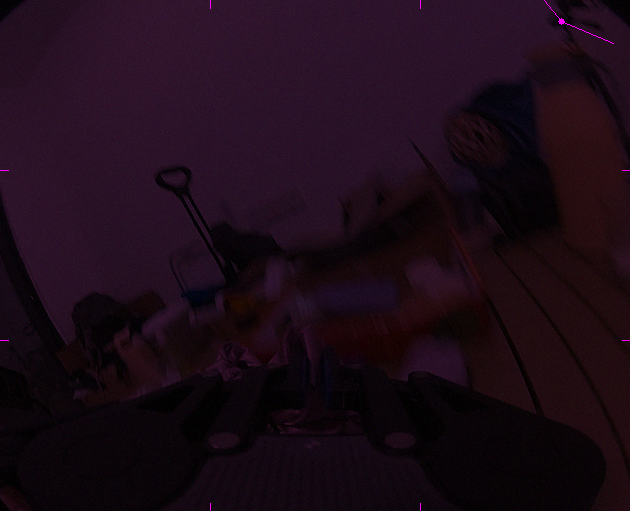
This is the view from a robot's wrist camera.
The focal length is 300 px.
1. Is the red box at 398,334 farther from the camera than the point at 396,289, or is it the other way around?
point at 396,289
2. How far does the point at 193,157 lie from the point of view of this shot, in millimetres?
1183
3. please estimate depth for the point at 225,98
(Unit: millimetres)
1067
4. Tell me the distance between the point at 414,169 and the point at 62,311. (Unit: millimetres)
2060
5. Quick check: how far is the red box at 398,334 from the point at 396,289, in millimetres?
171
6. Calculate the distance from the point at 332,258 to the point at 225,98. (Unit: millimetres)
877
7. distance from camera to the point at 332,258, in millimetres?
650
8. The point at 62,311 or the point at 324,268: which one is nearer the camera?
point at 324,268
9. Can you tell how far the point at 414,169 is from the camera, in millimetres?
1002
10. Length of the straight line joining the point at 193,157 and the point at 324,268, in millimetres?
889
